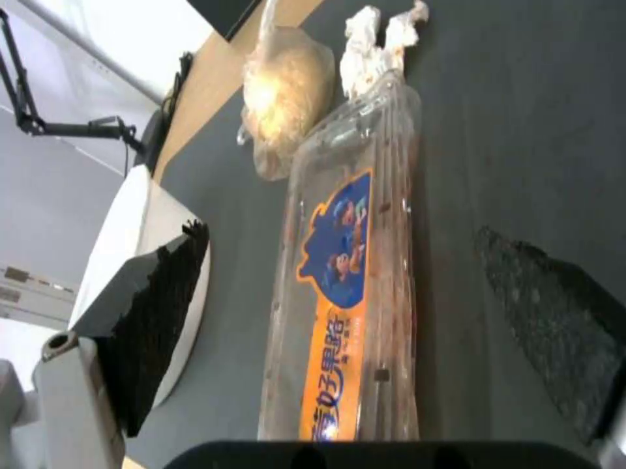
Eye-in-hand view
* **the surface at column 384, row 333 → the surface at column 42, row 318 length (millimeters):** 1077
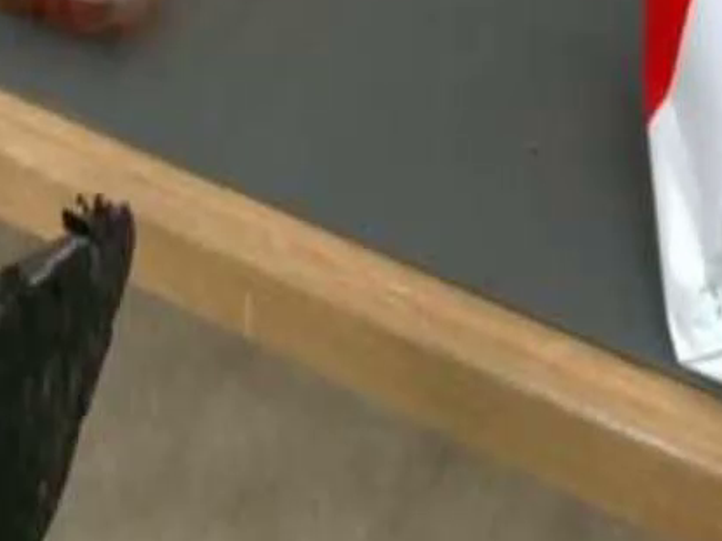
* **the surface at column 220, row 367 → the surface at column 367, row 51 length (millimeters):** 939
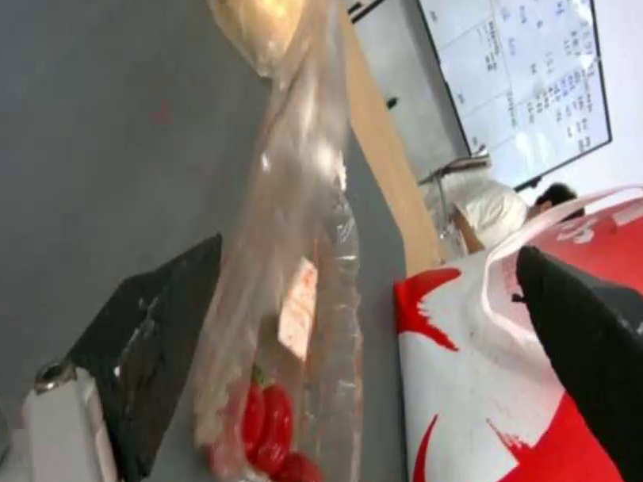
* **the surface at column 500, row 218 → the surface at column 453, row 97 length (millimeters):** 1150
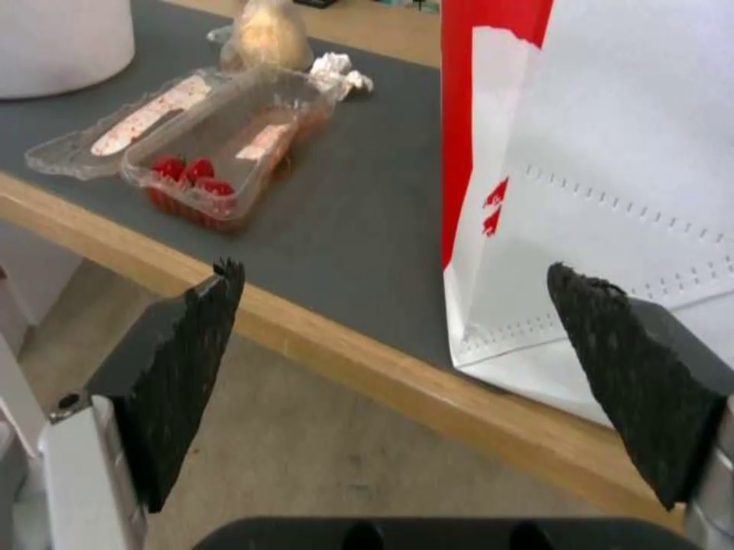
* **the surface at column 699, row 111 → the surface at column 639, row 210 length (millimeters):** 30
